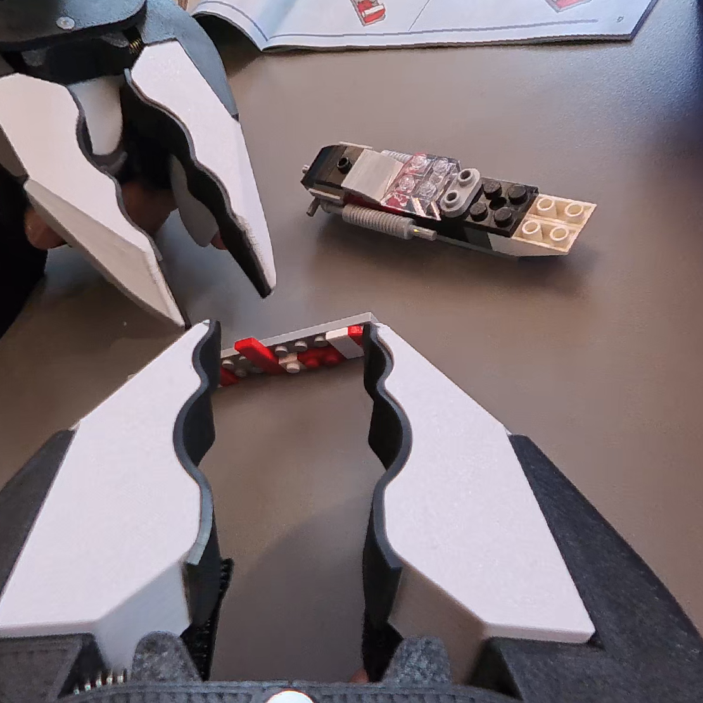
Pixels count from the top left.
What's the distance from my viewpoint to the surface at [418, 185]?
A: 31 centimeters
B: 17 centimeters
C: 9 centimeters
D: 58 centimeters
B: 17 centimeters
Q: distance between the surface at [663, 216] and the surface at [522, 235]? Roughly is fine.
4 centimeters
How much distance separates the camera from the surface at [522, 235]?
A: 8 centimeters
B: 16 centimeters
B: 16 centimeters
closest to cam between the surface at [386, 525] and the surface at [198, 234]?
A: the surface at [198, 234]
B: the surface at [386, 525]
B: the surface at [386, 525]
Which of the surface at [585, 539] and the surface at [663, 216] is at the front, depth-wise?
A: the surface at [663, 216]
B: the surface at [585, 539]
B: the surface at [585, 539]
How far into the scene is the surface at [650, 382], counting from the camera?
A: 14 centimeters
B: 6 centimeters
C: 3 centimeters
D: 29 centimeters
A: 14 centimeters
